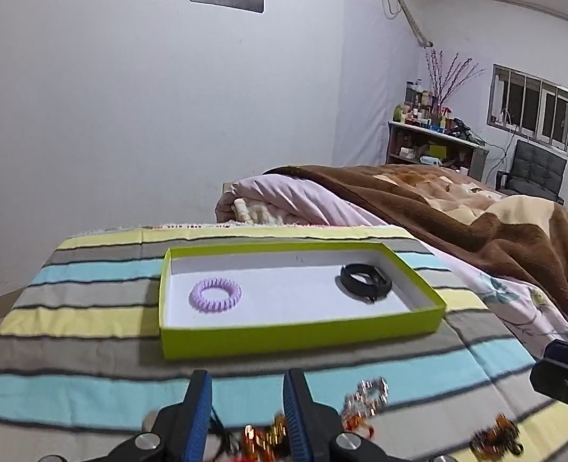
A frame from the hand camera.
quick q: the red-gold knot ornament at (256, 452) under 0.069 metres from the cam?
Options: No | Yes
No
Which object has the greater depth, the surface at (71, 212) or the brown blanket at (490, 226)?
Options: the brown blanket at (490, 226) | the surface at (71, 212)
the surface at (71, 212)
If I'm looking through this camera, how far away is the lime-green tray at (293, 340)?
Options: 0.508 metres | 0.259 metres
0.259 metres
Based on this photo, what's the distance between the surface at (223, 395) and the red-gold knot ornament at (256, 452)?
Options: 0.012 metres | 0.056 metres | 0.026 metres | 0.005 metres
0.056 metres
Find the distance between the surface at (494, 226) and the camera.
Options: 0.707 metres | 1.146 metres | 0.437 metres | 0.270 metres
0.707 metres
